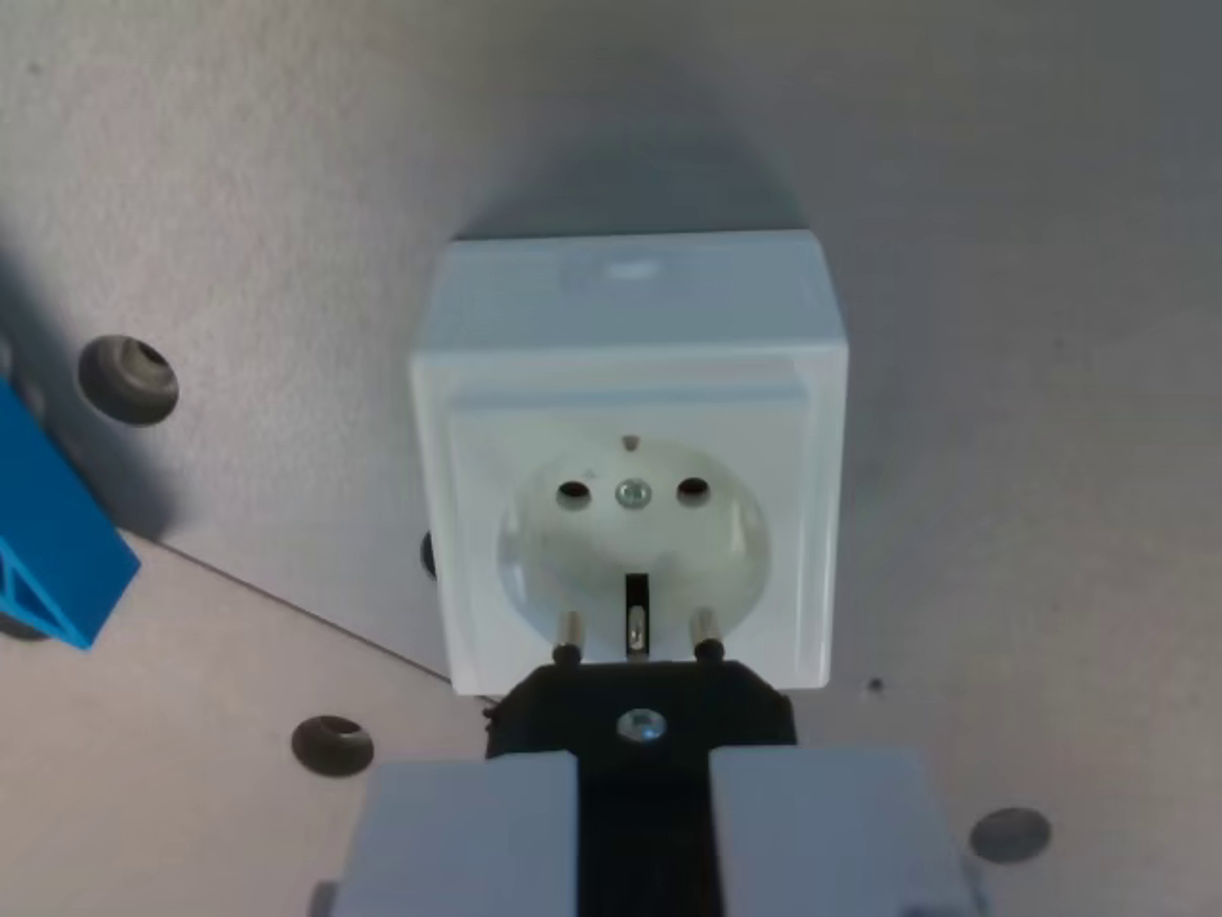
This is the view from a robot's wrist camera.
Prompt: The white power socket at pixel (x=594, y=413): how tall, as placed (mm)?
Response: Its top is 50 millimetres up.

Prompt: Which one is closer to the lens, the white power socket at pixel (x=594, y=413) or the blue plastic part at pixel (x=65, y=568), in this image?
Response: Looks like the white power socket.

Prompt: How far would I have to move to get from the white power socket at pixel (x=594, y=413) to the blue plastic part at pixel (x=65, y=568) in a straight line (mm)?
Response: Around 101 millimetres.

